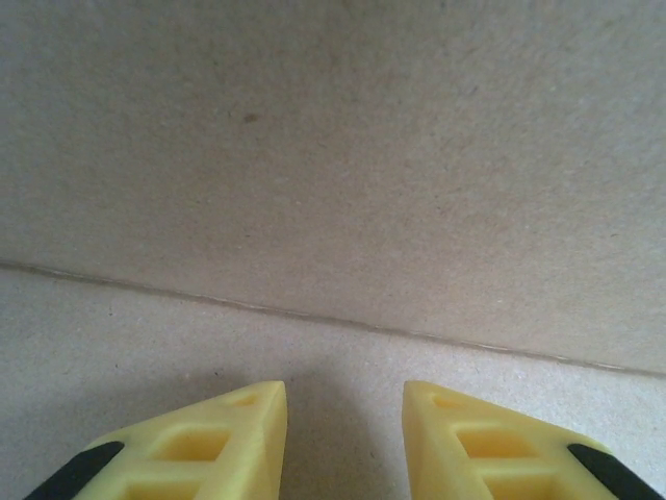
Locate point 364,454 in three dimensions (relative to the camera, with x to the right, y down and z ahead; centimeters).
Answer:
(0.7, 5.0, 10.0)

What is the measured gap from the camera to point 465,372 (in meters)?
0.121

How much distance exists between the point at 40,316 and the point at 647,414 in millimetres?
186

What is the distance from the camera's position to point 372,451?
10.1 cm

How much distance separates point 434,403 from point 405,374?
0.125ft

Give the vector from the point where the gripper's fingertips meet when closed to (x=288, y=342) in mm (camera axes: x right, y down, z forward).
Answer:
(-14, -11, 16)

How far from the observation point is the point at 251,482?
6.2cm

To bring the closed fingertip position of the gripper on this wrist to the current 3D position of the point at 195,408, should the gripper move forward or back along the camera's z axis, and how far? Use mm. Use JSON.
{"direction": "back", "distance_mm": 18}

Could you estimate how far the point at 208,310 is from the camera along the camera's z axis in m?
0.106

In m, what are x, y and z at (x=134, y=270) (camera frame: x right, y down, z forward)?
(-0.049, 0.005, 0.097)

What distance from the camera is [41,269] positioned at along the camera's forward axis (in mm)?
101

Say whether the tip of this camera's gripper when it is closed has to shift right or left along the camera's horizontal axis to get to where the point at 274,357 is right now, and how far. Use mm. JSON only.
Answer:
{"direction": "left", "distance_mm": 18}

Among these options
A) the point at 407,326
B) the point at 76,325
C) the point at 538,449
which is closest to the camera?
the point at 538,449

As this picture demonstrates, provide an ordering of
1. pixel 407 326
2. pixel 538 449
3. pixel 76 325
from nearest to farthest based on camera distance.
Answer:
pixel 538 449 → pixel 76 325 → pixel 407 326

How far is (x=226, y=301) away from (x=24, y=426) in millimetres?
49

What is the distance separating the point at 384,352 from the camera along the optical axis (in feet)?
0.380

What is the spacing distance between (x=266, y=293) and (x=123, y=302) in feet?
0.118

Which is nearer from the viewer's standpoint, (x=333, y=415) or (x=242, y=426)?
(x=242, y=426)

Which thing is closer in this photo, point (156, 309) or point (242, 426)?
point (242, 426)

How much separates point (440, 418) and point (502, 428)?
0.010 meters

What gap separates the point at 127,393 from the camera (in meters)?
0.092

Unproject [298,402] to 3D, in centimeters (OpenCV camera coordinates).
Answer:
(-1.0, 3.8, 10.1)

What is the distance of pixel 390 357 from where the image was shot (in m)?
0.116

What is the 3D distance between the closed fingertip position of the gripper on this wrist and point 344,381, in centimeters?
1.5

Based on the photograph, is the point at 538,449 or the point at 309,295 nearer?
the point at 538,449

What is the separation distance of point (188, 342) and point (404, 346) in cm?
5.9

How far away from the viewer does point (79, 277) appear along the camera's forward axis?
0.102 m
